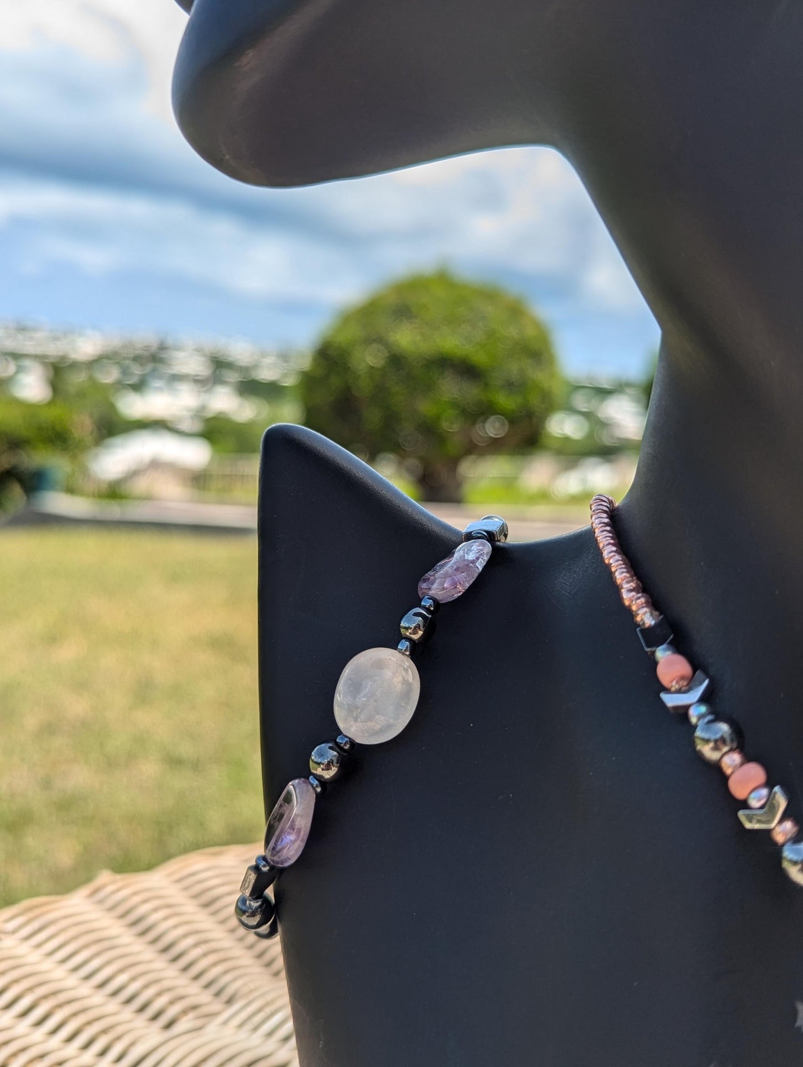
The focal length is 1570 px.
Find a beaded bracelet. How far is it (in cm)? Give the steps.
Pixel: (363, 717)
Endpoints: (238, 919), (490, 515)
Span in pixels = sqrt((490 - 238)^2 + (919 - 515)^2) = 476 px
True span: about 8.4 cm
Distance from the camera = focal length * true span / span in pixels = 1570 * 8.4 / 476 = 27.7 cm
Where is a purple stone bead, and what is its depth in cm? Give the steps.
Pixel: (289, 824)
Endpoints: (276, 866), (304, 778)
Span in pixels = sqrt((304 - 276)^2 + (866 - 778)^2) = 92 px
True span: about 1.6 cm
Distance from the camera = focal length * true span / span in pixels = 1570 * 1.6 / 92 = 27.3 cm
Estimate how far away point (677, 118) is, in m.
0.226
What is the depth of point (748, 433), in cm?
24.4
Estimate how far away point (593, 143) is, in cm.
24.0
